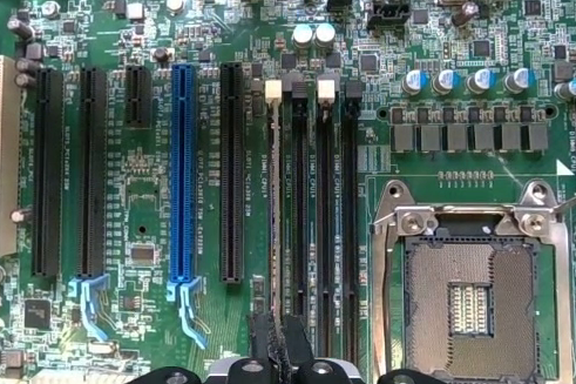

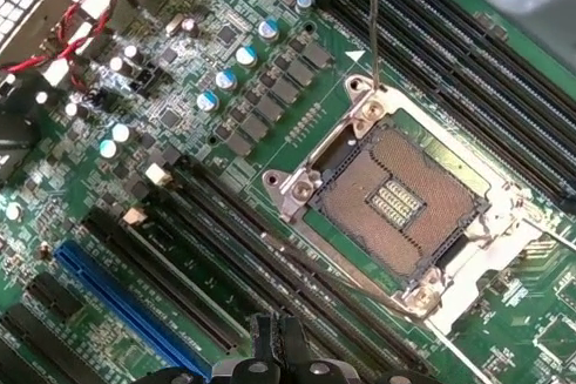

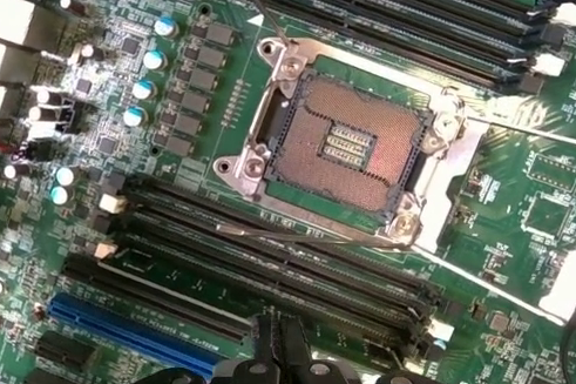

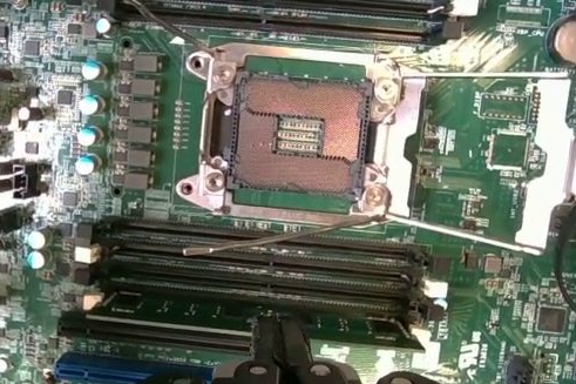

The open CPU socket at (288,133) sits 20.4 centimeters from the camera.
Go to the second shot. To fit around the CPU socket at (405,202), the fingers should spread 5.9 centimeters.
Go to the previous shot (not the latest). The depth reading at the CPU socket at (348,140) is 20.4 centimeters.
